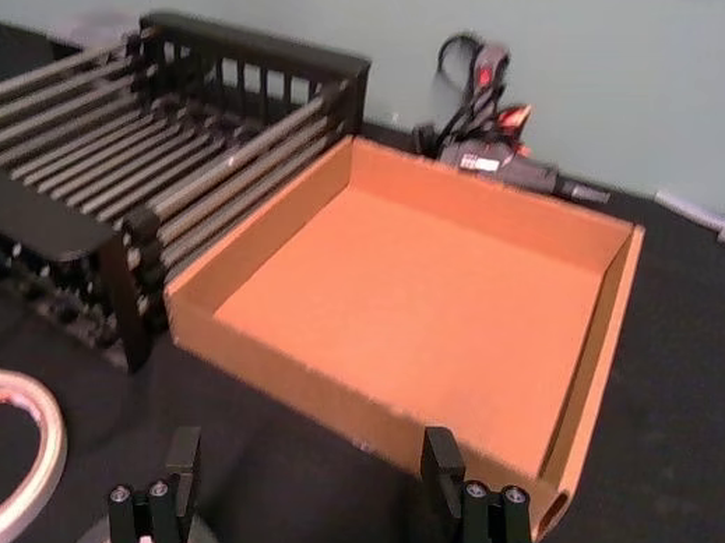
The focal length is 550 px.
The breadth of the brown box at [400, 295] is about 7.9 inches.
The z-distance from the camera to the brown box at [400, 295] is 13.2 inches.
